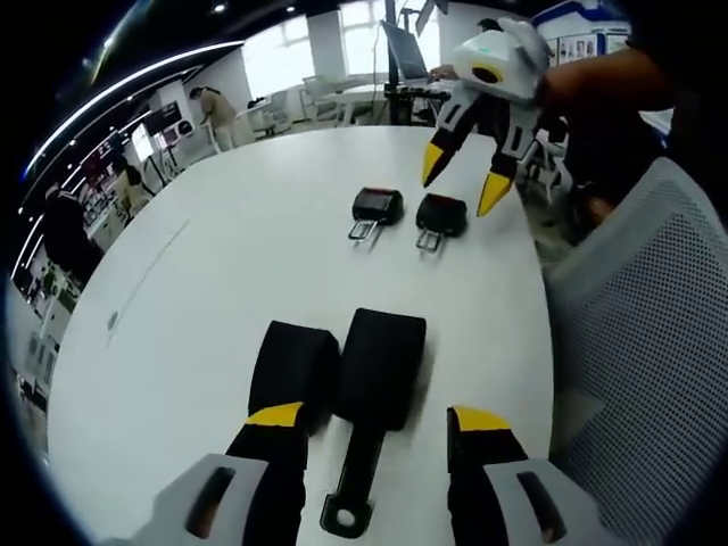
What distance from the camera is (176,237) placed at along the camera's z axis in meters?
0.32

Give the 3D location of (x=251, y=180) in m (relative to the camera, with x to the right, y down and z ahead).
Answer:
(-0.241, -0.217, 0.395)

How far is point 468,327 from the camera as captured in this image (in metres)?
0.18

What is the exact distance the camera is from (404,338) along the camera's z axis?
153mm

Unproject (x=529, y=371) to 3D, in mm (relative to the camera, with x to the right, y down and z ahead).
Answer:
(122, 64, 155)

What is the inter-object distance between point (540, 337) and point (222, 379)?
27.9 cm

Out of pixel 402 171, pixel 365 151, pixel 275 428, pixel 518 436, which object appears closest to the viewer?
pixel 275 428

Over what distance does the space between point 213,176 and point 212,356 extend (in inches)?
20.73

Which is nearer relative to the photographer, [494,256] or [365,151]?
[494,256]

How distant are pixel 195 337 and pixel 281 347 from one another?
0.426 ft

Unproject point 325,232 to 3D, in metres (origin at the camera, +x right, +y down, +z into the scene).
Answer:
(-0.056, -0.066, 0.266)

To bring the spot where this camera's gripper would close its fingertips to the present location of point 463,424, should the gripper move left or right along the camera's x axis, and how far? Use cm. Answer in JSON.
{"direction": "right", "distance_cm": 3.3}

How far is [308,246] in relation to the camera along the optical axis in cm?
25.6

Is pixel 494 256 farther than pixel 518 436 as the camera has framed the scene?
Yes

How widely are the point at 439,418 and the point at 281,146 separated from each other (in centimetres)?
65.8

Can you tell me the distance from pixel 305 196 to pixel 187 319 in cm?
23.1

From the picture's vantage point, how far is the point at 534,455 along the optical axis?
0.12 metres

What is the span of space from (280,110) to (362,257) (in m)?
3.99

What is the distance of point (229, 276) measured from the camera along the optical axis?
0.790 ft

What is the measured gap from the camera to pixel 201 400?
15.8 cm

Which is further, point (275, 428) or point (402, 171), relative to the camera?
point (402, 171)

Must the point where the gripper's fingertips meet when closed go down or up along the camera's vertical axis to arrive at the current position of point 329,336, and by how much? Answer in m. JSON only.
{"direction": "up", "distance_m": 0.028}

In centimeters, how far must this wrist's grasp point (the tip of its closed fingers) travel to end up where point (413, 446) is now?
5.5

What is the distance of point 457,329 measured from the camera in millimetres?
184

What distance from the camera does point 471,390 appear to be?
15.4 centimetres

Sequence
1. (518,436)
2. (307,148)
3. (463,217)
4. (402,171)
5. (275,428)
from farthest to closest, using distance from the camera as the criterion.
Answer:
(307,148) → (402,171) → (463,217) → (518,436) → (275,428)

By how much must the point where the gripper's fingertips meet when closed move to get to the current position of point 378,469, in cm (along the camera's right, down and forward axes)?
(-0.1, 5.9, 1.3)
